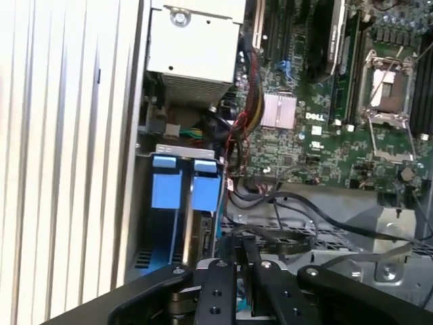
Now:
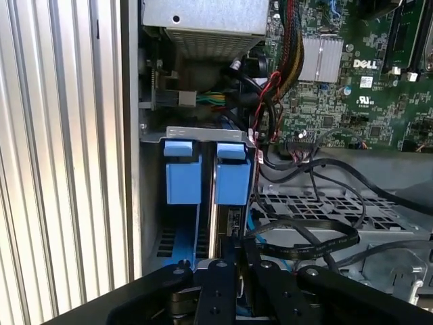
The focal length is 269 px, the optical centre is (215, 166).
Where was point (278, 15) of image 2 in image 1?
[246, 76]
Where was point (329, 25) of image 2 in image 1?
[286, 86]
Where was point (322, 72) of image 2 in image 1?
[281, 120]
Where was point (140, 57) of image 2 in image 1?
[142, 93]
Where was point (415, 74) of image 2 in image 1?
[352, 126]
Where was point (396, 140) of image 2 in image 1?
[343, 178]
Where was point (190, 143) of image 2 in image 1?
[174, 158]
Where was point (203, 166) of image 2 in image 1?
[183, 179]
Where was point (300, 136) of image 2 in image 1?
[264, 171]
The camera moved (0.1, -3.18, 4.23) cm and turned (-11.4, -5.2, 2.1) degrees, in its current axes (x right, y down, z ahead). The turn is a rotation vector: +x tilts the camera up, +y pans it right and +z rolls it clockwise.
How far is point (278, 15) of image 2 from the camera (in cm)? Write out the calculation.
Match in image 1: (246, 76)
Lens distortion: small
Corrected for the turn = (246, 76) rotated by (11.4, 5.2, -2.1) degrees = (271, 8)
Parallax in x = 271 - 278 = -7 px, too small to triangulate
Depth by eye ≈ 26.5 cm
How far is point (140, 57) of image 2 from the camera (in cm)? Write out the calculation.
Match in image 1: (142, 93)
Lens distortion: small
Corrected for the turn = (142, 93) rotated by (11.4, 5.2, -2.1) degrees = (159, 36)
Parallax in y = 36 - 57 = -21 px
Pixels from centre = 36 - 166 = -130 px
Depth = (focal length · move down - pixels from centre · move ahead) / parallax = (269 · (-3.18) - (-130) · 4.23) / (-21) = (-855.42 - (-549.9)) / (-21) = -305.52 / (-21) = 14.5 cm
